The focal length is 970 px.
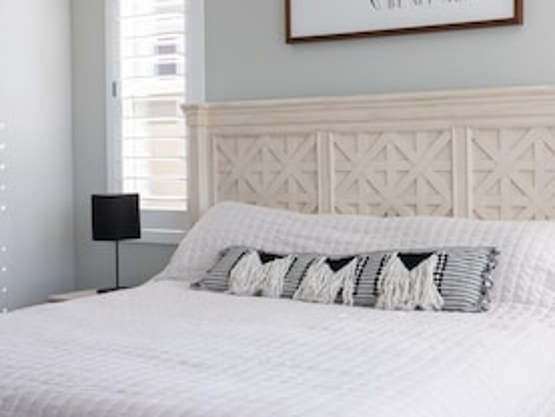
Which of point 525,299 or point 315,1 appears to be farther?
point 315,1

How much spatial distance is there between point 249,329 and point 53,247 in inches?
96.7

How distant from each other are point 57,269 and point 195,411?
3.22 m

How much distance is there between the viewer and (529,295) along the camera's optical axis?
3.13 meters

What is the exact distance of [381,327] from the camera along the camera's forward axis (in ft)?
9.40

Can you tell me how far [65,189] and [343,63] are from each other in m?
1.75

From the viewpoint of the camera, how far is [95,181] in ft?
16.7

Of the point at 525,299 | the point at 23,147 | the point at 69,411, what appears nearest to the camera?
the point at 69,411

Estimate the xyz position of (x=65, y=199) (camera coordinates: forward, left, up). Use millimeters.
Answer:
(5135, 1108, 50)

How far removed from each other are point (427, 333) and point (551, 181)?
1128mm

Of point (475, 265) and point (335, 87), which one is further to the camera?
point (335, 87)

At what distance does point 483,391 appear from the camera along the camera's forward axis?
2275 millimetres

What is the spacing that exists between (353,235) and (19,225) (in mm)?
1959

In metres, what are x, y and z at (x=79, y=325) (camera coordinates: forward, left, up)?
(3.07, 0.62, -0.36)

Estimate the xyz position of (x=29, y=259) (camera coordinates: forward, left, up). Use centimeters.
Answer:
(494, 124, -25)

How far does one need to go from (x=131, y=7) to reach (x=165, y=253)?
1.26m

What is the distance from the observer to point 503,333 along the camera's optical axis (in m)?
2.76

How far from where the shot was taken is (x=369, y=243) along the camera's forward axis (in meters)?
3.63

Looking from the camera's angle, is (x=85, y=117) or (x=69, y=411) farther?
(x=85, y=117)

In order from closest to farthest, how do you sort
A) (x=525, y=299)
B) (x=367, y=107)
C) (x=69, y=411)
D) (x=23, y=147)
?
(x=69, y=411), (x=525, y=299), (x=367, y=107), (x=23, y=147)

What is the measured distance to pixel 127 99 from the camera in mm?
4942

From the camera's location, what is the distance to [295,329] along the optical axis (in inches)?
113

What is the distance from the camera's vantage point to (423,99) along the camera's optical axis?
3852 millimetres
